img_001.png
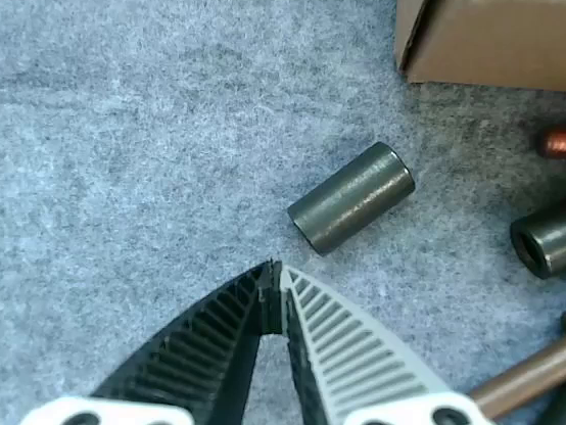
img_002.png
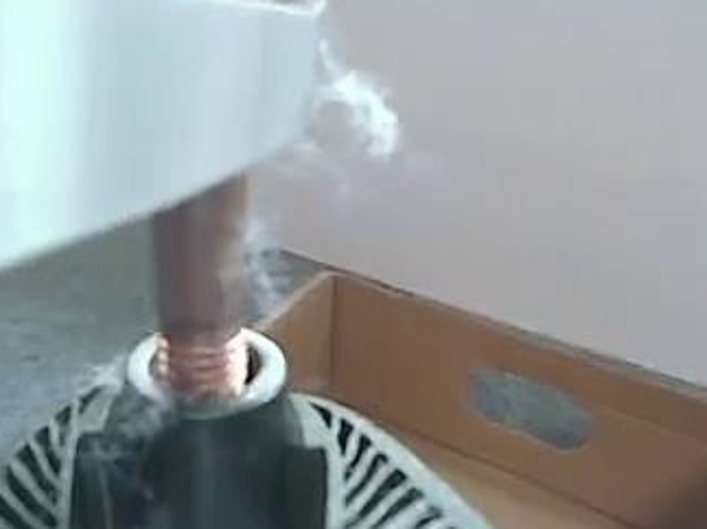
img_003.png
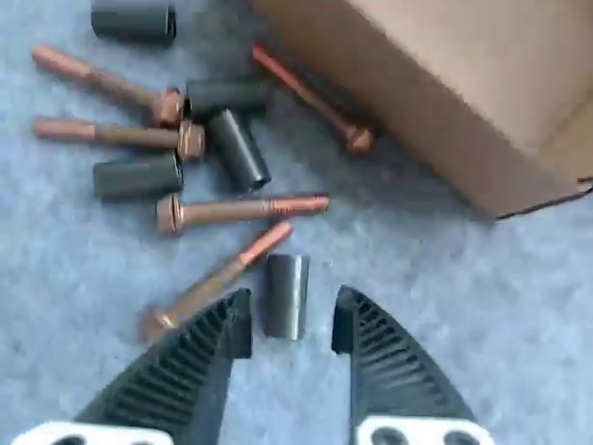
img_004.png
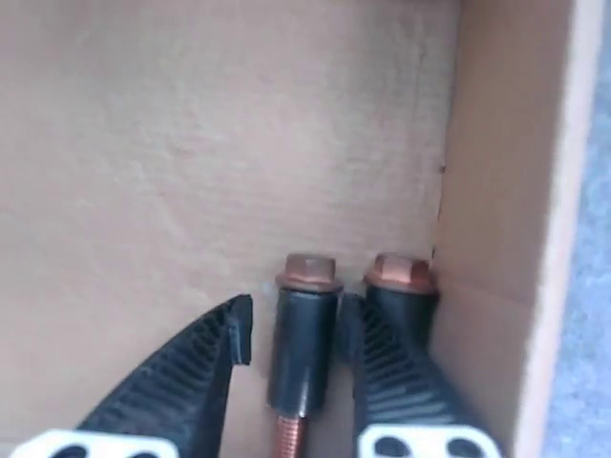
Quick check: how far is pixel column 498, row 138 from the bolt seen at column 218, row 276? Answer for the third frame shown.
Around 0.122 m
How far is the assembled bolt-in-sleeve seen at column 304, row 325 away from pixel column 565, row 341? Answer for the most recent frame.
Around 0.085 m
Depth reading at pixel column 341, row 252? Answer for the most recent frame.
Around 0.148 m
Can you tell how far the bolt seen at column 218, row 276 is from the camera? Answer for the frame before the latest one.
Around 0.182 m
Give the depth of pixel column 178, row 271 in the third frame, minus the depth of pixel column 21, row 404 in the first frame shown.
0.047 m
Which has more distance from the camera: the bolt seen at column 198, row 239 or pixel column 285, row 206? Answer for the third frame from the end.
Pixel column 285, row 206
